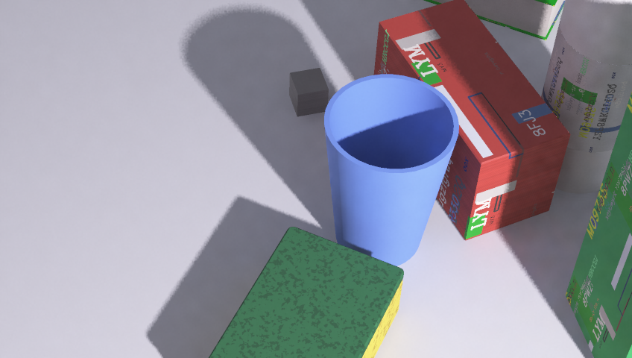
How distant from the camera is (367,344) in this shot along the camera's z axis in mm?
672

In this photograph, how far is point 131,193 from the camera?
783mm

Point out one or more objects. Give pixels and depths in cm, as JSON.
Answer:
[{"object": "cup", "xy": [387, 139], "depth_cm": 74.6}]

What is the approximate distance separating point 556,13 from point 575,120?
0.577 feet

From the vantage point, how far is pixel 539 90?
0.856m

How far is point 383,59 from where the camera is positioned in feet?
2.626

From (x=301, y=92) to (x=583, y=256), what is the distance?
0.221m

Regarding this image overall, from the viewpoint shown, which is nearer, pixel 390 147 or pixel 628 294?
pixel 628 294

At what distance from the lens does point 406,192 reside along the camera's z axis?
2.245 feet

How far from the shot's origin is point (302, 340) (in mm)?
670

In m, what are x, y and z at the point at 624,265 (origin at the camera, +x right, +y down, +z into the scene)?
(0.163, 0.046, 0.653)

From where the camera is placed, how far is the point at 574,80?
730 millimetres

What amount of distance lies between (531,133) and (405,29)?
0.112 m

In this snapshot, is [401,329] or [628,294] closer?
[628,294]

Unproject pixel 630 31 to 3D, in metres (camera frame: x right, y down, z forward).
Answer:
(0.175, -0.082, 0.690)

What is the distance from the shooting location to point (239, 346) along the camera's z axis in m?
0.666

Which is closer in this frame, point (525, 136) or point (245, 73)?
point (525, 136)

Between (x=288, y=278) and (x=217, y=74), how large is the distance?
0.690ft
